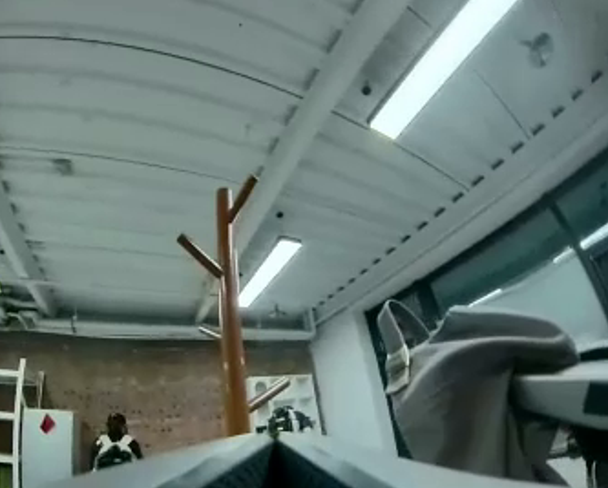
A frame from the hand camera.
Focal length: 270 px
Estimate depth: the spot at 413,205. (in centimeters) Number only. 234.7
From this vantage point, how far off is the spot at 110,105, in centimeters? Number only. 118.5
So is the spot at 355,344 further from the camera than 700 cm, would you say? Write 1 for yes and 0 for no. 0
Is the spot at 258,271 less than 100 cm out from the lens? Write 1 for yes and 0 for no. 0
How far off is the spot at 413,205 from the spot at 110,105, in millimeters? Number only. 2262
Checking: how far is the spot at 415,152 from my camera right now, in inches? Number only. 74.3
